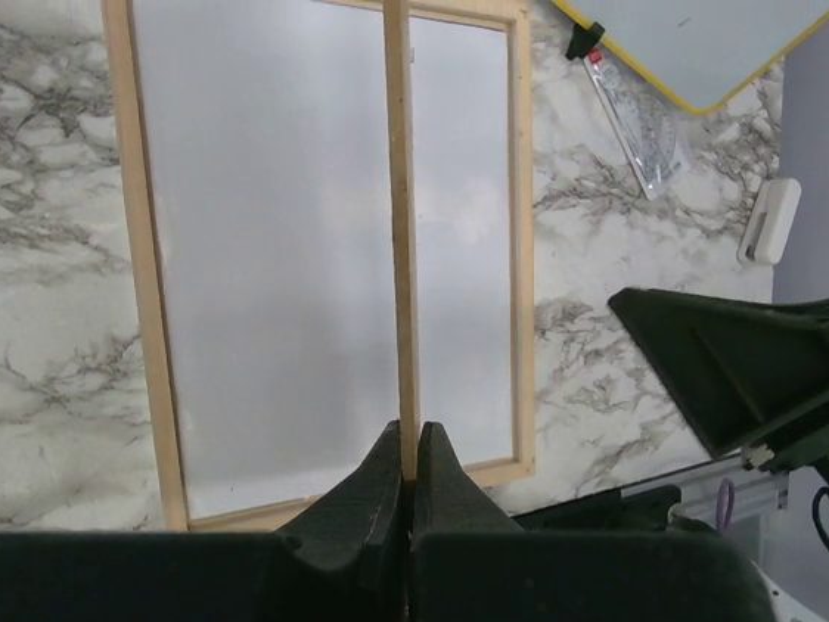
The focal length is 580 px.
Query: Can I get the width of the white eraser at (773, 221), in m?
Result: Approximately 0.047m
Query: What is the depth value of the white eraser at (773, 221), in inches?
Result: Approximately 26.4in
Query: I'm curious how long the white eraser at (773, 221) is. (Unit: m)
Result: Approximately 0.103m
